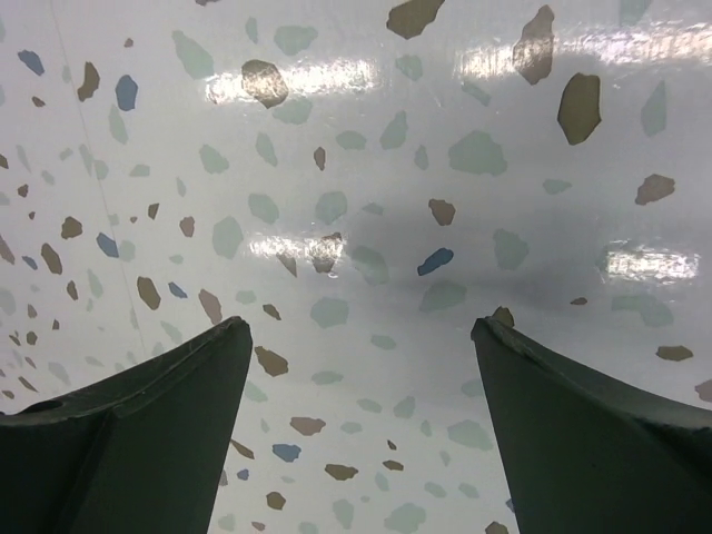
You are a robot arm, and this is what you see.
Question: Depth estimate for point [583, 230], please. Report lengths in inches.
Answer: Approx. 5.7 inches

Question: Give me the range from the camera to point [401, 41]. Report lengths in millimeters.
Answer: Approx. 145 millimeters

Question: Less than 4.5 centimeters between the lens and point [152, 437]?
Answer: No

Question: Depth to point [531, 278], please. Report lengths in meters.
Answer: Approx. 0.157 meters

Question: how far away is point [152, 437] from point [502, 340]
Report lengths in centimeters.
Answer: Approx. 8.9 centimeters

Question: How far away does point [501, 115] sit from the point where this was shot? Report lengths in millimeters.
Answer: Approx. 142 millimeters

